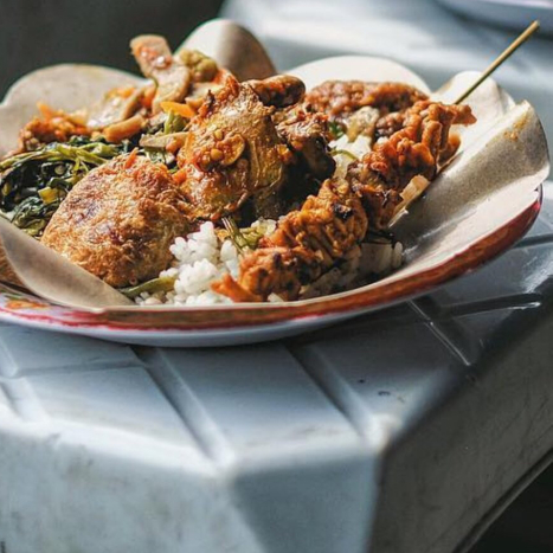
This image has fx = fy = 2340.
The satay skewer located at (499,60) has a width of 0.3 centimetres.
